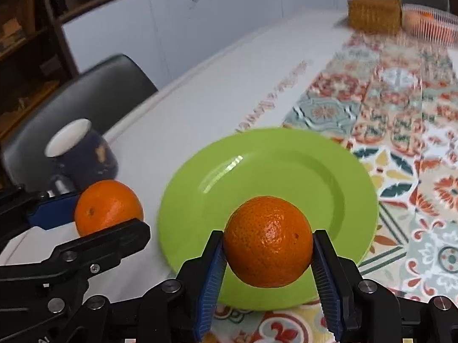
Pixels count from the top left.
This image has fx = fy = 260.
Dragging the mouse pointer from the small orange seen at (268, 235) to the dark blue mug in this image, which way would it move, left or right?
left

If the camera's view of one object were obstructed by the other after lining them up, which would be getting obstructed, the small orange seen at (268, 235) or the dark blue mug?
the dark blue mug

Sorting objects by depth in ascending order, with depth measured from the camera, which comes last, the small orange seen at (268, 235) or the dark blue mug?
the dark blue mug

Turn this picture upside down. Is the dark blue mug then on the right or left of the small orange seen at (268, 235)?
right

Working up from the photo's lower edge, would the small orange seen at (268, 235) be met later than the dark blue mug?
no

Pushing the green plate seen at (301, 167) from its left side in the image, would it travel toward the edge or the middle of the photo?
the edge

